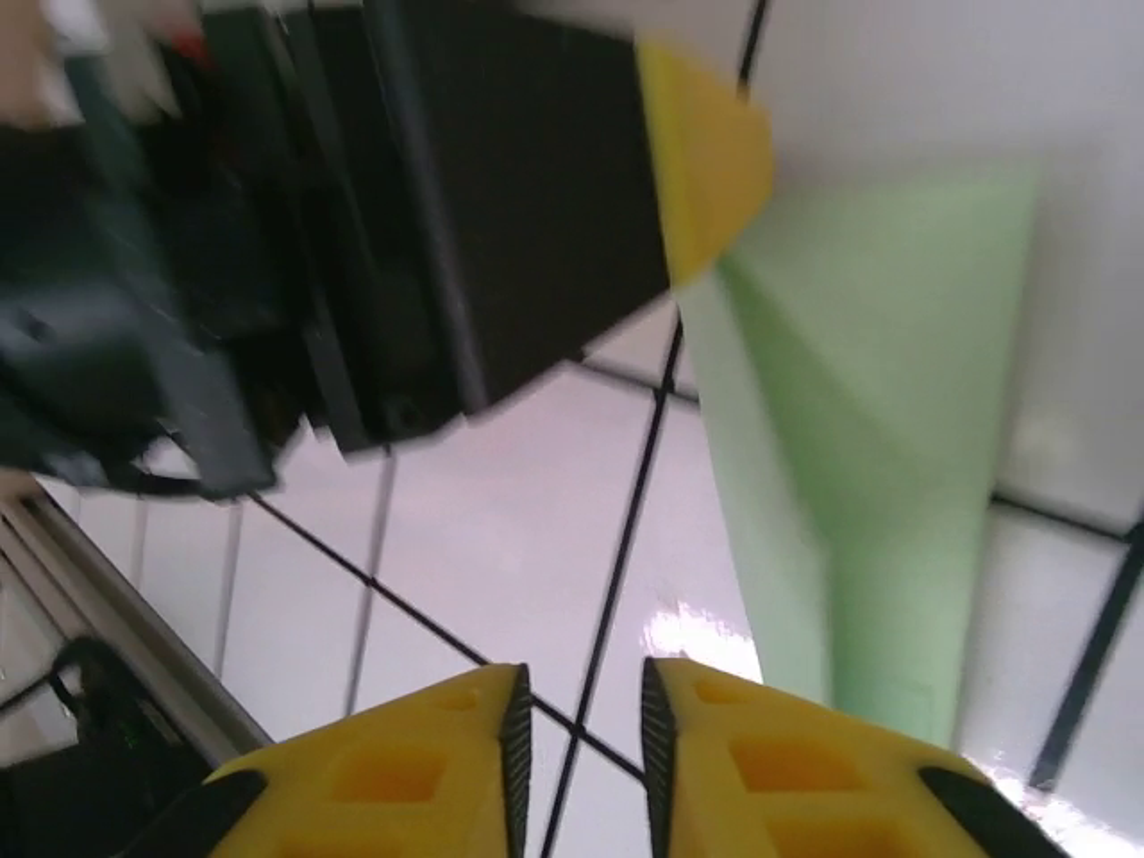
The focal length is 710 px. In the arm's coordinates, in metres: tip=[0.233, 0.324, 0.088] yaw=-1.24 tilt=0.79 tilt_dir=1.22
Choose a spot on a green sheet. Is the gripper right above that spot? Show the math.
Green sheet: pixel (871, 295)
Where the gripper would land: (815, 585)
Error right in the image ≈ 0.014 m
Error up in the image ≈ 0.062 m
Image right, in the arm's axes = (cos(yaw), sin(yaw)) = (cos(-1.24), sin(-1.24)) = (0.325, -0.946)
Image up, in the arm's axes = (-sin(yaw), cos(yaw)) = (0.946, 0.325)
Move = error right * image right + error up * image up = 0.014 * (0.325, -0.946) + 0.062 * (0.946, 0.325) = (0.063, 0.007) m
Goal = tip + move = (0.233, 0.324) + (0.063, 0.007) = (0.296, 0.331) m
Distance to move = sqrt(0.063^2 + 0.007^2) = 0.063 m
Lined up (within 0.02 m)? 0.063 >= 0.02, so no
